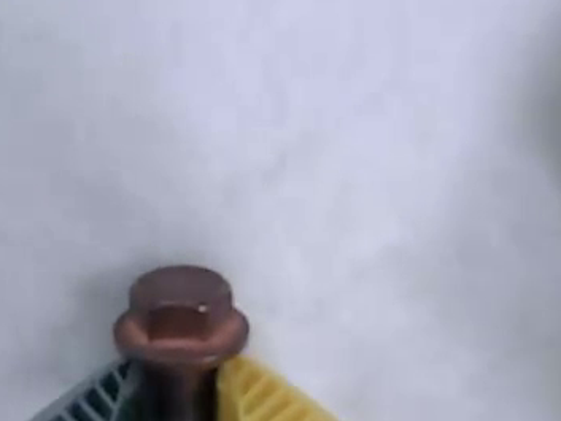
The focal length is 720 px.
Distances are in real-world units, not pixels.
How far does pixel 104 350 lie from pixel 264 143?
48 millimetres

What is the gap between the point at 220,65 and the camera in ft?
0.399

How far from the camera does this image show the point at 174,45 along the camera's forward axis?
11.9 centimetres

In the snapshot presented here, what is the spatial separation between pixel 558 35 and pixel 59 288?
95mm

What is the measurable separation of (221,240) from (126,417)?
37 millimetres

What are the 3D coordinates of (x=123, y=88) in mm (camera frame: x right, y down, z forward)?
(-26, -20, 119)

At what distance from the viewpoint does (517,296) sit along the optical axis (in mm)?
136

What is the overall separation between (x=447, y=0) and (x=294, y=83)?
0.092 ft

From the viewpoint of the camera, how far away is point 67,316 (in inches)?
4.95

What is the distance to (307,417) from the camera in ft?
0.355

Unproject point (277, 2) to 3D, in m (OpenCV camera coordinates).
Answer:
(-0.001, -0.034, 0.120)

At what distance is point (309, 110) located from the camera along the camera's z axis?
126 mm

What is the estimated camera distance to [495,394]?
0.454ft

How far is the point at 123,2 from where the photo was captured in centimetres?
11.6

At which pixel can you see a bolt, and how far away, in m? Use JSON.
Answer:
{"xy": [181, 329], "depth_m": 0.114}
